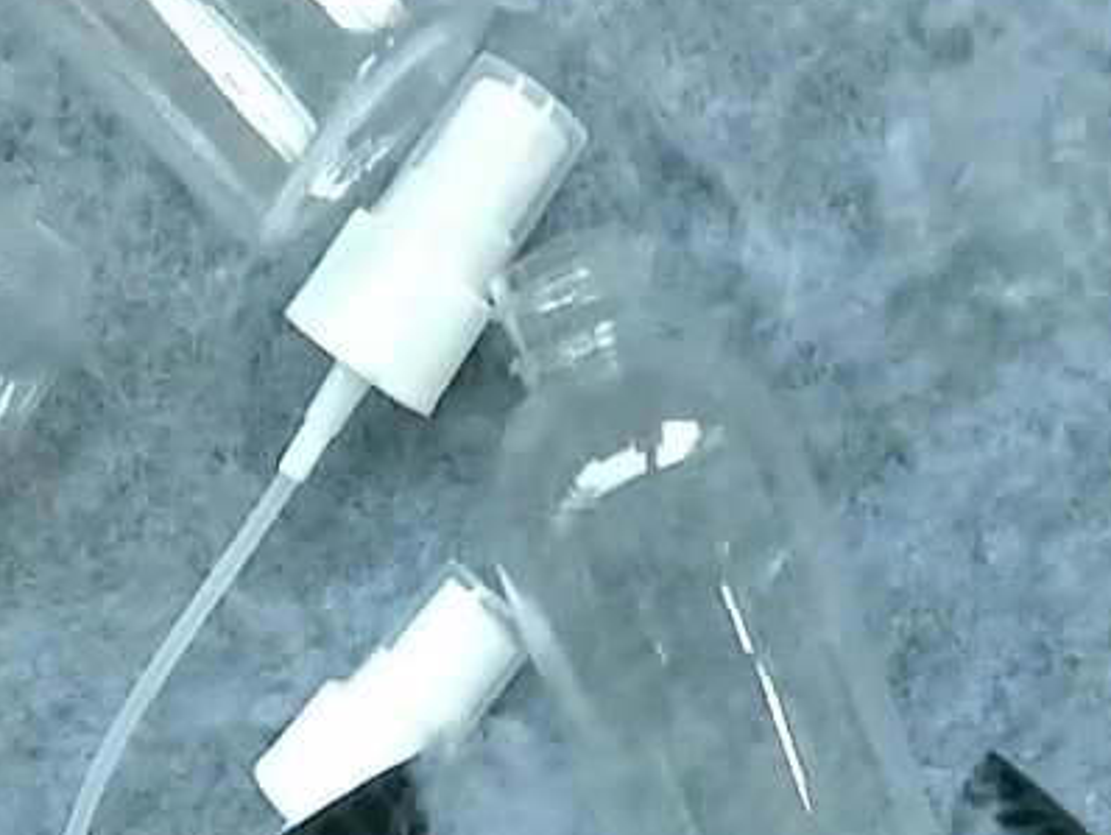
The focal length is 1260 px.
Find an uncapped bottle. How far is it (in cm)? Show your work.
Location: (721, 666)
Endpoints: (569, 724), (864, 619)
Apparent size = √((864 − 569)² + (724 − 619)²) = 313 px
Physical size ≈ 4.5 cm
Distance = focal length × physical size ÷ apparent size = 1260 × 4.5 ÷ 313 = 18.1 cm
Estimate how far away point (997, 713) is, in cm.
18.5
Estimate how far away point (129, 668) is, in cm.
18.8
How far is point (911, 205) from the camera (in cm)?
17.0
